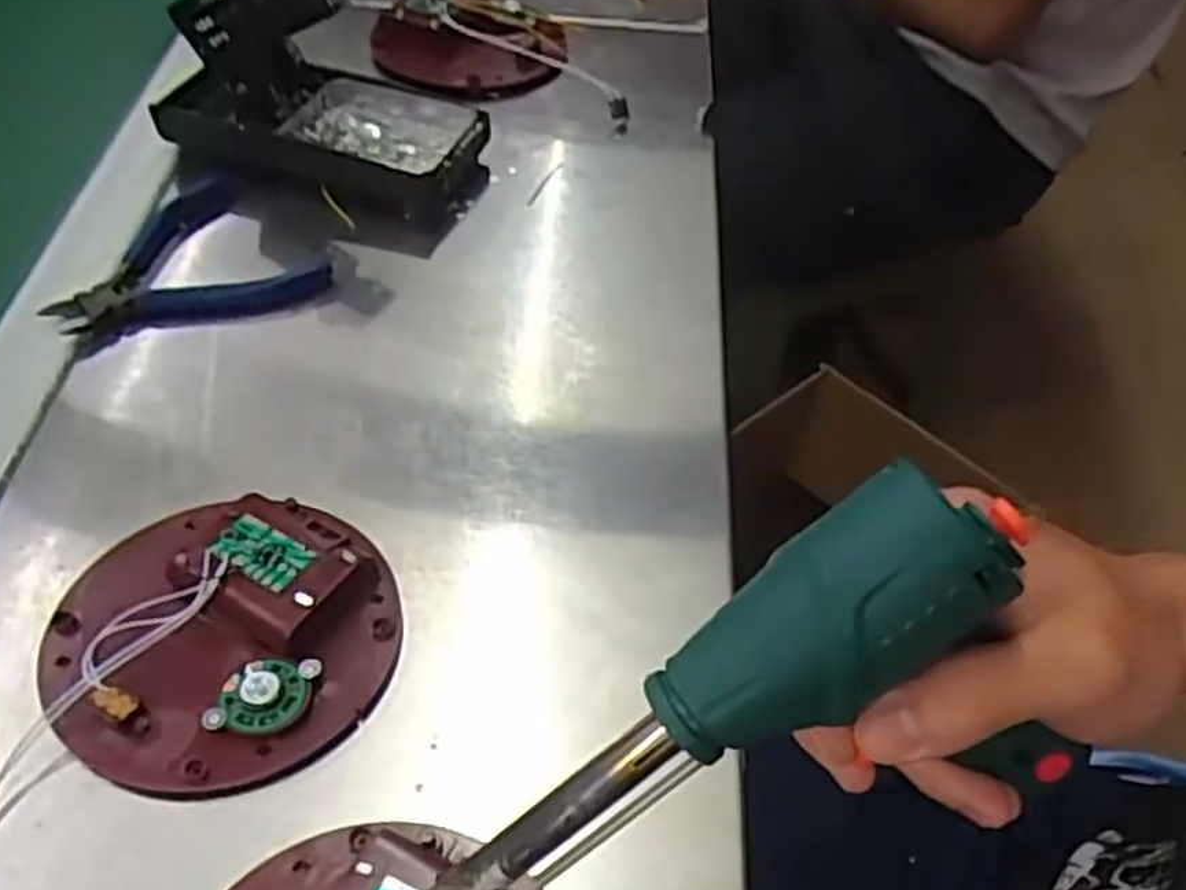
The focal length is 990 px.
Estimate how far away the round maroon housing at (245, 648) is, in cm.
35.9
